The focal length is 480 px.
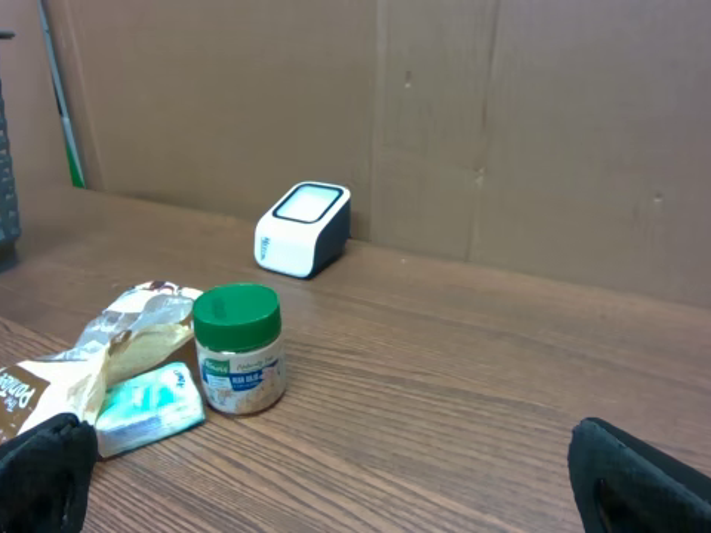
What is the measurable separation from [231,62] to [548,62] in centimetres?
45.5

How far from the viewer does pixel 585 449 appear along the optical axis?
92mm

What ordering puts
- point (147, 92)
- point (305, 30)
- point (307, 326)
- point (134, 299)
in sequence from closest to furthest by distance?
point (134, 299)
point (307, 326)
point (305, 30)
point (147, 92)

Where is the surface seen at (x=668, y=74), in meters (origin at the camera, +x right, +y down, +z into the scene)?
(0.315, -0.193, 0.488)

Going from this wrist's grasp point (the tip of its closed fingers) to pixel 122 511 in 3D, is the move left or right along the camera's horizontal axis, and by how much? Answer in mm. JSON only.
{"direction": "left", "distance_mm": 142}

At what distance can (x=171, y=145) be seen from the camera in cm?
85.3

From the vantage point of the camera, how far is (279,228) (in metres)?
0.592

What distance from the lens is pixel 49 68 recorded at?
96.6 cm

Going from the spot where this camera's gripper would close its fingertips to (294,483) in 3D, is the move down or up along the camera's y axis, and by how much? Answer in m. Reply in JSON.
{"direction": "down", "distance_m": 0.109}

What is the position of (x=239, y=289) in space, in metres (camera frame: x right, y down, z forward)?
(-0.093, 0.018, 0.383)

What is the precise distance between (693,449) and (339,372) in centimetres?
27.1

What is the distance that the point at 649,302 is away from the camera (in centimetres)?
55.3

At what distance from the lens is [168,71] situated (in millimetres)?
796

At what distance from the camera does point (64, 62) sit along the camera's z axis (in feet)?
3.053

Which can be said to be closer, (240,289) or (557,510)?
(557,510)

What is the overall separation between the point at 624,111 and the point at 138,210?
29.46 inches

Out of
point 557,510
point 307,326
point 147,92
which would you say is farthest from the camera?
point 147,92

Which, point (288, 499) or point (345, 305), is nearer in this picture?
point (288, 499)

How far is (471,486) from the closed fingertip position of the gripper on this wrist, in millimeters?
260

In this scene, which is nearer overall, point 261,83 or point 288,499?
point 288,499

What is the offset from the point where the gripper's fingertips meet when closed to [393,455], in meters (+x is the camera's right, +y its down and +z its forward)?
(0.030, 0.099, 0.245)

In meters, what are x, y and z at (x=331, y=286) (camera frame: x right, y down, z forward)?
(-0.030, 0.024, 0.580)

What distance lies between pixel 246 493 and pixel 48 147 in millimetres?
1006

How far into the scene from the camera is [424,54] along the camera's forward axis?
588 mm

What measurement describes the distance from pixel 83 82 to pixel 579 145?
900 mm

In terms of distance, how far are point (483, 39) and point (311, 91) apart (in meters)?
0.242

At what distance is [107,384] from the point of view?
35.8cm
